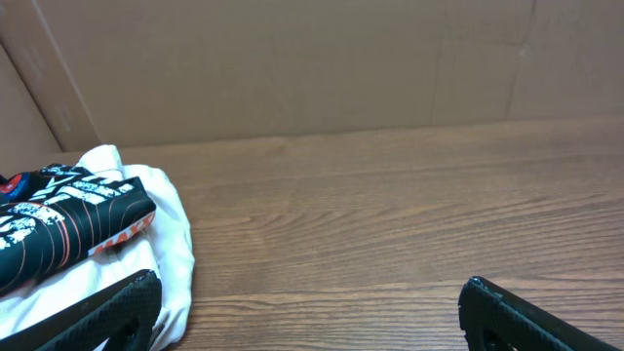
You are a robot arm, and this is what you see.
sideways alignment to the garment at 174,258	Left by 14 centimetres
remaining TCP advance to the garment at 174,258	17 centimetres
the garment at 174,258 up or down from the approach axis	Down
